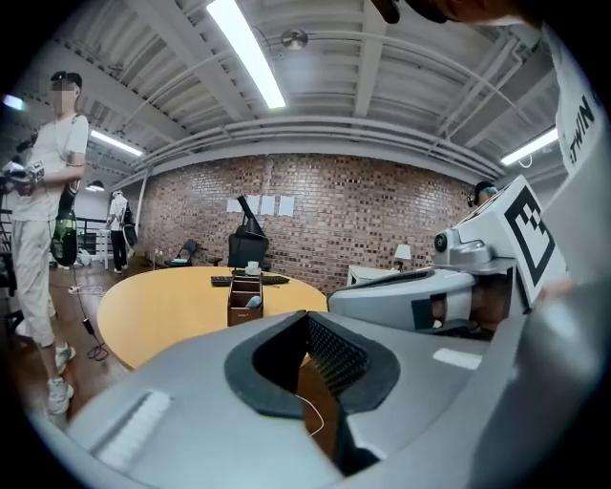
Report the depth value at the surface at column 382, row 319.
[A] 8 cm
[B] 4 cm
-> A
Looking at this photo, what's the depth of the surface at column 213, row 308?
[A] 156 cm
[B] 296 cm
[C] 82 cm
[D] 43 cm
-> D
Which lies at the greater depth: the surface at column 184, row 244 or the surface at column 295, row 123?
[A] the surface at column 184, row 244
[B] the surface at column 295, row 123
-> A
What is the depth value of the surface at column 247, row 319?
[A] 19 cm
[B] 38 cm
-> B
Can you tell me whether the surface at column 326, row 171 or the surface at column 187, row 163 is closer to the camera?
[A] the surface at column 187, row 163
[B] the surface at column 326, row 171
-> B
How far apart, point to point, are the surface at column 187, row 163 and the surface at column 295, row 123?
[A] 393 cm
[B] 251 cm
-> B
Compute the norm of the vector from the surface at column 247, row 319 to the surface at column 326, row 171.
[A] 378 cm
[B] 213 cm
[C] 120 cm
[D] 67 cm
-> B
